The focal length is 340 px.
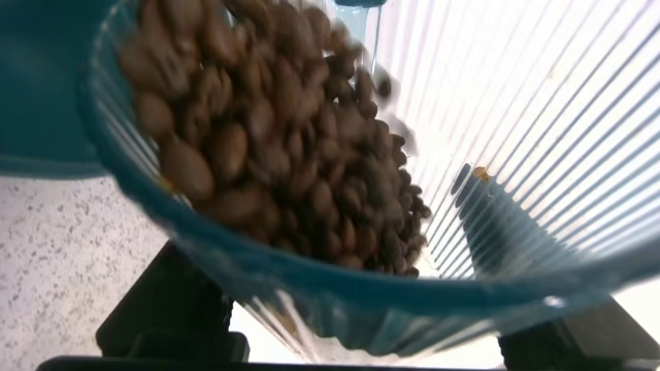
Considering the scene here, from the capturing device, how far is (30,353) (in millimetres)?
197

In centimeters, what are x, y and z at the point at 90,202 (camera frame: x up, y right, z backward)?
(-0.8, -14.4, -20.1)

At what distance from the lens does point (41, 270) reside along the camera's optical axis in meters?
0.185

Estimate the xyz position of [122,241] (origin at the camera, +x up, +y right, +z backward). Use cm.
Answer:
(-3.8, -15.0, -24.3)

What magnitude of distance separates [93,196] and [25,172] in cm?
14.7

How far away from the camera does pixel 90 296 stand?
0.753 ft

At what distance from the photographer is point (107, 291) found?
0.806ft

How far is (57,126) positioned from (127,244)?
0.191 metres

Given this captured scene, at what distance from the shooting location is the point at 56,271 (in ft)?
0.637

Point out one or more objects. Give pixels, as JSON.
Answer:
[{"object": "cup", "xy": [495, 155]}, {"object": "pellets", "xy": [278, 134]}]

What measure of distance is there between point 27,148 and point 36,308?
0.170m

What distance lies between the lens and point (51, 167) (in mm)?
80

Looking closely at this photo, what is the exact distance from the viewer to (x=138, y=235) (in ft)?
0.851

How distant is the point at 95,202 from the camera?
20.6cm
